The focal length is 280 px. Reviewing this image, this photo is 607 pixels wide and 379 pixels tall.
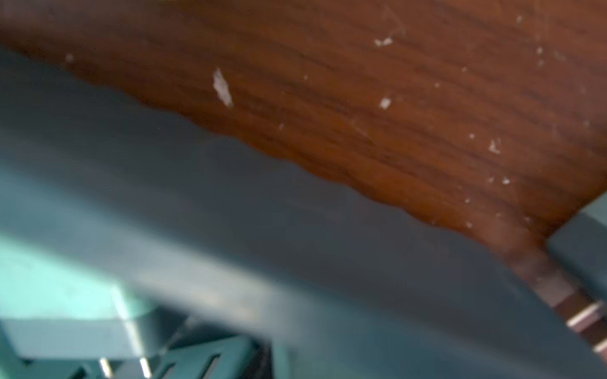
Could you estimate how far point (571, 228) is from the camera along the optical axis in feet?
0.240

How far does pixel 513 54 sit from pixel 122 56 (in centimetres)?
10.8

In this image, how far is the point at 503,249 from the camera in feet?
0.286

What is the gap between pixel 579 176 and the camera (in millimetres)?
78

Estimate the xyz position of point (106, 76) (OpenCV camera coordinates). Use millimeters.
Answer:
(-57, -31, 90)

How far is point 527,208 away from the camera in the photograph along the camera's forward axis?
0.082 m

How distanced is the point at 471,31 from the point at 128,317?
11.0 cm

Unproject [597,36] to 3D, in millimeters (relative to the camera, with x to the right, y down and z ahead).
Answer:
(77, -38, 67)

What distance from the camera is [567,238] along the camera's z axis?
0.073 metres

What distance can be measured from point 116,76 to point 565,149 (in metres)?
0.133

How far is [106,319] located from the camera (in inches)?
2.88

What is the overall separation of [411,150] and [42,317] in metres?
0.105

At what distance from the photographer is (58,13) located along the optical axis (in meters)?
0.085

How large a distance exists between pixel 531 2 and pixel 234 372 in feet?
0.420

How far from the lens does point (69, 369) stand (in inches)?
4.06

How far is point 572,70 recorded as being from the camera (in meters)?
0.070

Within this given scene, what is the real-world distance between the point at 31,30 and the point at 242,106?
61 mm

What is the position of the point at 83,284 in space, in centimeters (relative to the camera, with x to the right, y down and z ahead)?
(-5.1, 2.1, 7.1)
